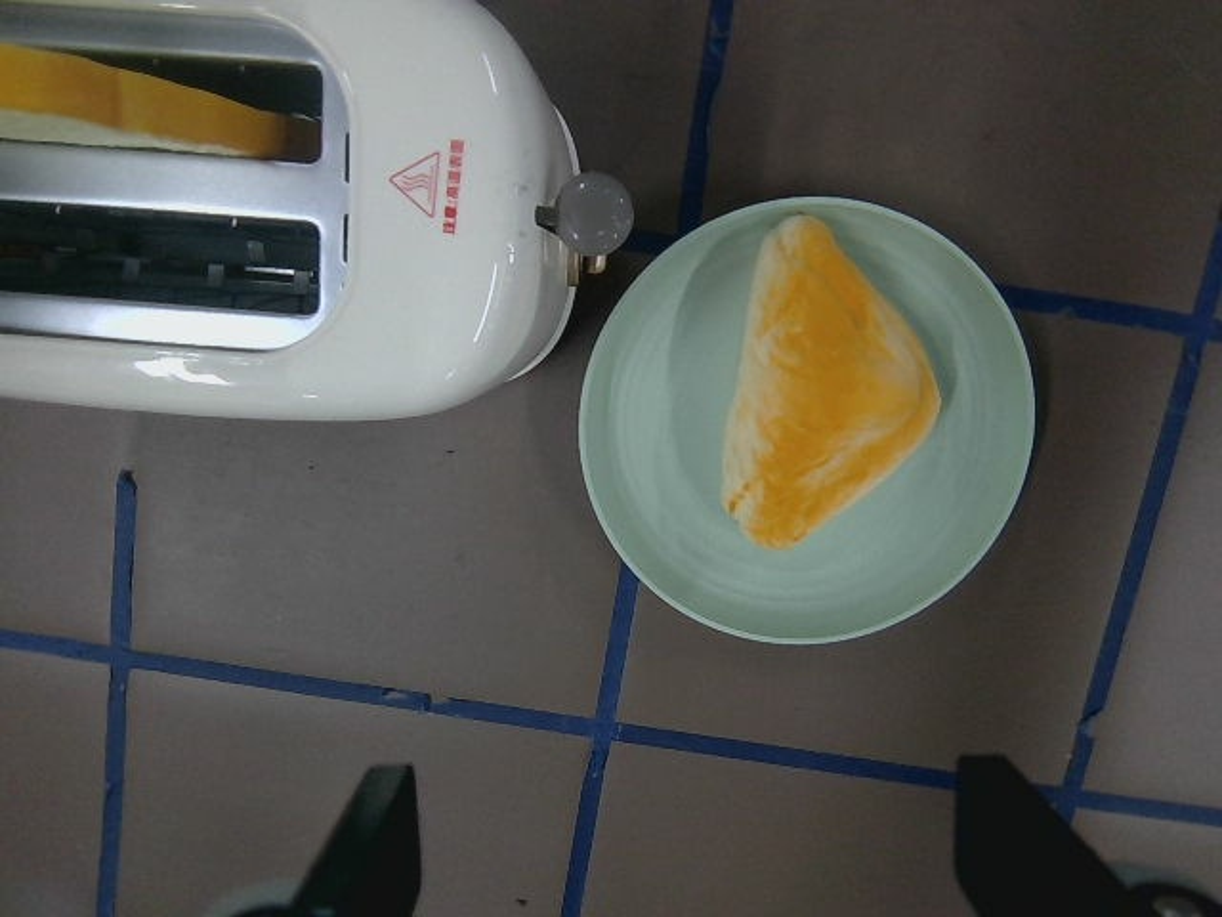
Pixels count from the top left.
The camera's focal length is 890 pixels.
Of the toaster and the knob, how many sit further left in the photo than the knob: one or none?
One.

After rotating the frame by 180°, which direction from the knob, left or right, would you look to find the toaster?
Right.

